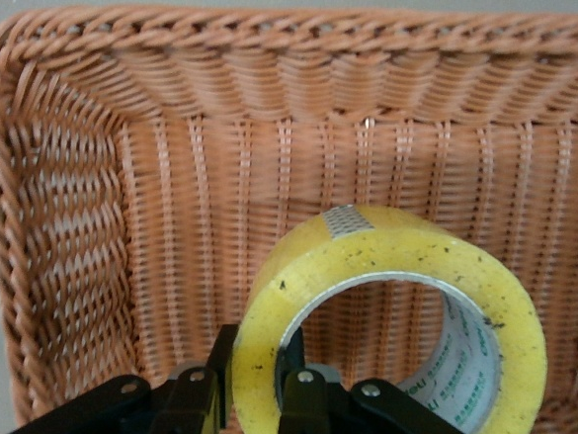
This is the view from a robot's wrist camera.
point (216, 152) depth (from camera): 21.4 centimetres
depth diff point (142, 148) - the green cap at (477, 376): green cap not found
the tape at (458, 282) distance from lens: 12.5 centimetres
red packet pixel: no red packet in view
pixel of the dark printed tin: dark printed tin not found
